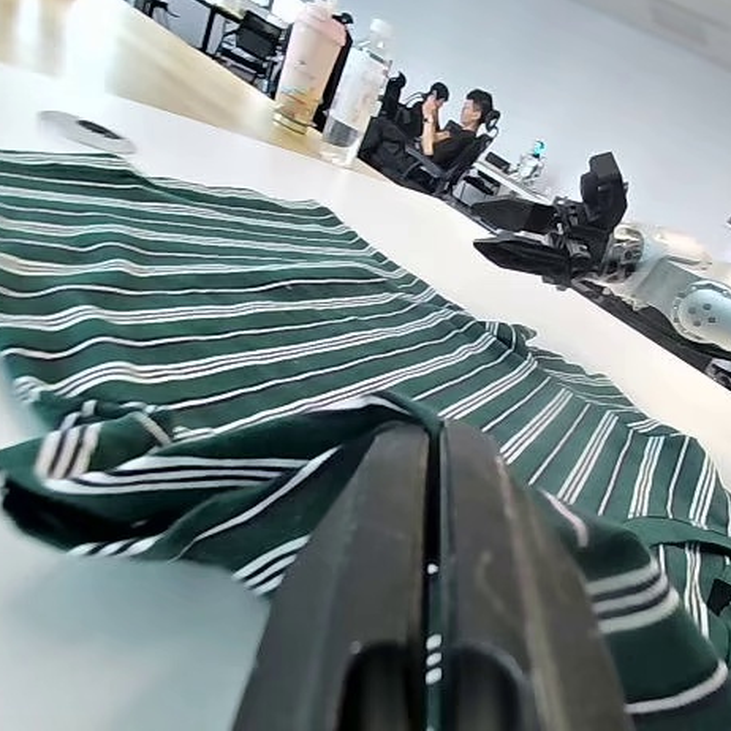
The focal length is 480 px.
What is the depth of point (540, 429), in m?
0.292
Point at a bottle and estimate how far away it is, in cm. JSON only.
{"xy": [364, 78], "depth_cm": 69.5}
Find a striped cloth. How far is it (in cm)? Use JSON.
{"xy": [203, 342], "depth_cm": 20.8}
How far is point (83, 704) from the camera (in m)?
0.102
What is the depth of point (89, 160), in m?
0.293
